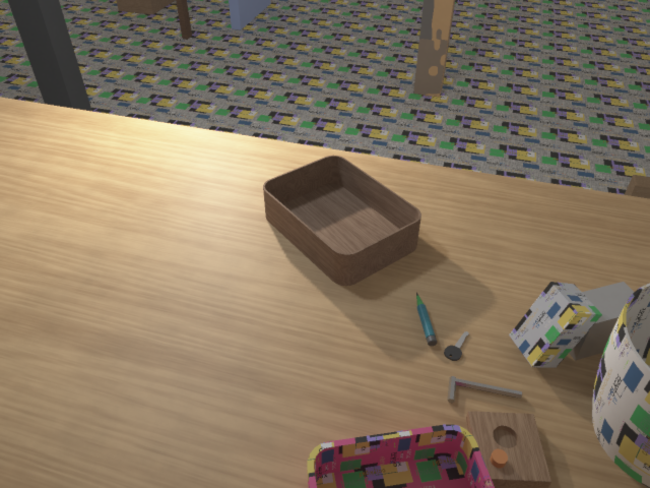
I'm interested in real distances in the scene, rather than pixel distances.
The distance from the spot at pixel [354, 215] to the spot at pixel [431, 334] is 0.278 metres.
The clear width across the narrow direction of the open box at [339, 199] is 0.155 metres.
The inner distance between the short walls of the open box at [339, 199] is 0.217 metres.
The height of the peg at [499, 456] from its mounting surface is 0.009 metres.
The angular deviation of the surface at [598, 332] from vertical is 0°.
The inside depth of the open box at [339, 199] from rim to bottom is 0.058 metres.
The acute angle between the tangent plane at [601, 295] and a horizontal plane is 0°.
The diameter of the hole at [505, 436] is 0.027 metres.
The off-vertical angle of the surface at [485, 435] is 90°.
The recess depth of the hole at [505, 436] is 0.008 metres.
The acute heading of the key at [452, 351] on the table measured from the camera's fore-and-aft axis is 37°.
